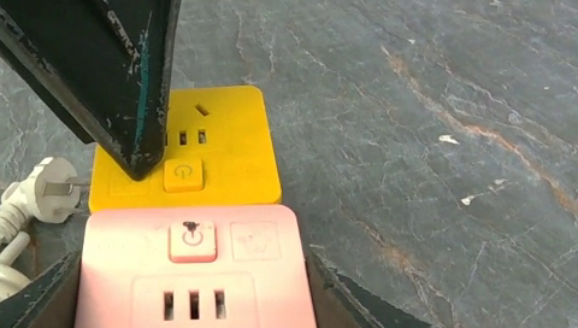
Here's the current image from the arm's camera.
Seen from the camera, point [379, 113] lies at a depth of 0.33 meters.
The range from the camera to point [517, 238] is 0.27 meters.
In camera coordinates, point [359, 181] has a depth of 0.29 meters.
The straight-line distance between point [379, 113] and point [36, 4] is 0.25 meters.
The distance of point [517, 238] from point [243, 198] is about 0.17 meters.
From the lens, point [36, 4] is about 0.11 meters away.
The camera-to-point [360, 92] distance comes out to 0.35 meters.
